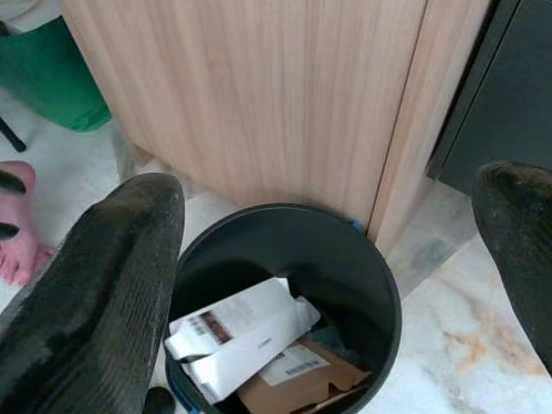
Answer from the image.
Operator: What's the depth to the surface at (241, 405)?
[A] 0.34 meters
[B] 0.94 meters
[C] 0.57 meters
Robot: C
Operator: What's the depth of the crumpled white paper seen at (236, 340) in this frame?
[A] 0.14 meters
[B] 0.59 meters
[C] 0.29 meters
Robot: B
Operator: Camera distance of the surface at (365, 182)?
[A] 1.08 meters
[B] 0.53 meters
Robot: B
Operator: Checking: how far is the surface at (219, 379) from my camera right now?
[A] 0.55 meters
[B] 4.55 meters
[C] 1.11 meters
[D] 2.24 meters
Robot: A
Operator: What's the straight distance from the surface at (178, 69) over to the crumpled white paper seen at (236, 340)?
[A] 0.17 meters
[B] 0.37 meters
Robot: B
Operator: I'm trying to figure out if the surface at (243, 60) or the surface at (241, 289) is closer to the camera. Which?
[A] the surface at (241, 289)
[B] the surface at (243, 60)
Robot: B
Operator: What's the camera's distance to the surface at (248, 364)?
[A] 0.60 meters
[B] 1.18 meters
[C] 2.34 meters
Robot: A
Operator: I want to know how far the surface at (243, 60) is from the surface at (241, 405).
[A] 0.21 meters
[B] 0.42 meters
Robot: B
